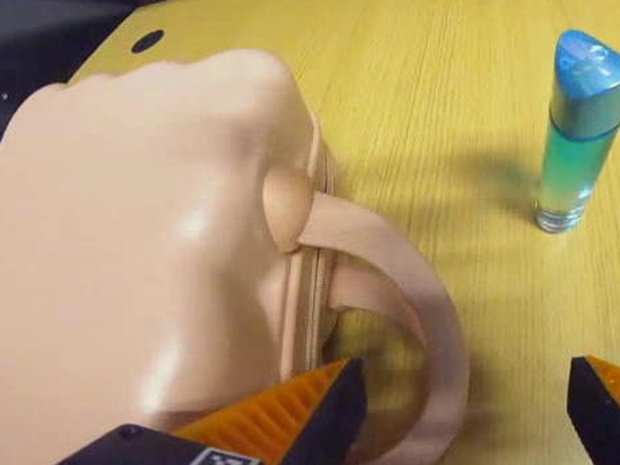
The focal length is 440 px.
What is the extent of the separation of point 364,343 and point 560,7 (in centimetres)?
42.7

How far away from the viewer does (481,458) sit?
212mm

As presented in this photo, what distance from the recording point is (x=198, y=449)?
0.09 meters

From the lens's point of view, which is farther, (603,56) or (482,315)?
(482,315)

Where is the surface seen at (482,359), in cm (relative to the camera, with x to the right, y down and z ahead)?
(9.8, 9.2, 23.7)

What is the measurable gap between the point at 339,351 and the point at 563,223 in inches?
6.80

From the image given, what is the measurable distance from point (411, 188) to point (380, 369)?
0.15 m

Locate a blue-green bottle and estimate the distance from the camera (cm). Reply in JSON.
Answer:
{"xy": [580, 133], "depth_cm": 15.6}

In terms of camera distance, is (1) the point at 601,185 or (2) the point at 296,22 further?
(2) the point at 296,22

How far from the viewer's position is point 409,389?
0.24 m

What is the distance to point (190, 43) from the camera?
510 mm

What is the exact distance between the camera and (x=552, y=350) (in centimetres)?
22.3

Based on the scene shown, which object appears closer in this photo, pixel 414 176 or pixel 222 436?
pixel 222 436

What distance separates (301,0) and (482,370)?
50.5 cm

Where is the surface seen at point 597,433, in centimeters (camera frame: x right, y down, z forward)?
(7.6, 7.3, 9.4)

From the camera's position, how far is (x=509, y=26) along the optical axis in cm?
34.9

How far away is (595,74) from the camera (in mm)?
132

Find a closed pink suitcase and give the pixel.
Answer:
(118, 260)

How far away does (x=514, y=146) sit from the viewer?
11.36 inches
